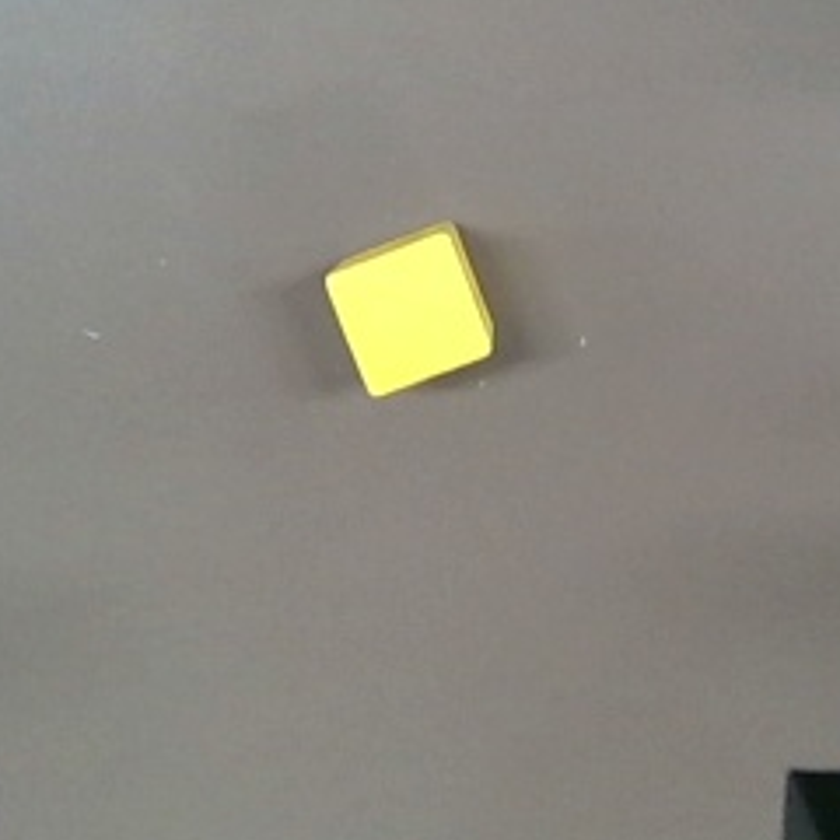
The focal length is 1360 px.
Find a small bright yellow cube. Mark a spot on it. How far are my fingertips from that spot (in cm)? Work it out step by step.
Where the fingertips would meet: at (399, 803), depth ≈ 16.4 cm
Small bright yellow cube: at (404, 295), depth ≈ 49.3 cm
Forward = object depth − fingertip depth = 49.3 − 16.4 = 32.9 cm
Right of the fingertips ≈ -2.0 cm
Down from the fingertips ≈ -6.5 cm
Distance = √(forward² + right² + down²) = √(32.9² + (-2.0)² + (-6.5)²) = 33.6 cm
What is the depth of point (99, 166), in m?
0.539
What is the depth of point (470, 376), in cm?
55.2
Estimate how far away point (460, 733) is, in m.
0.576
